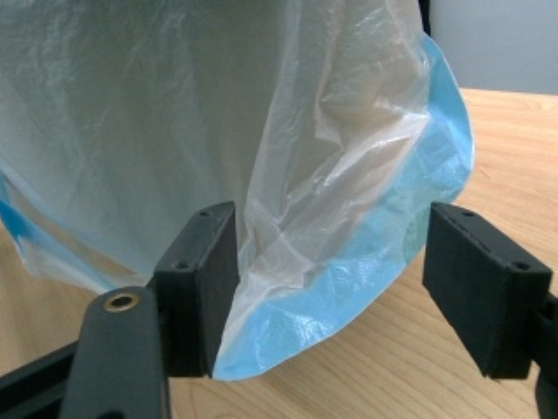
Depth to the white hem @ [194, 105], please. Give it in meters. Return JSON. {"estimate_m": 0.141}
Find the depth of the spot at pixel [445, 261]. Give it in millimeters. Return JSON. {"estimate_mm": 89}
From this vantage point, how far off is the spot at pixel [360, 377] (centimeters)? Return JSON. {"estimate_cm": 18.9}
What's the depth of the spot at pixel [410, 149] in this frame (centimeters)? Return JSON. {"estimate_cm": 14.8}
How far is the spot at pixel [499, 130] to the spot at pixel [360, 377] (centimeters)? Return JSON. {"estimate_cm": 31.8}
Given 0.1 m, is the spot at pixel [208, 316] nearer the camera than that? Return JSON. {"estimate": true}
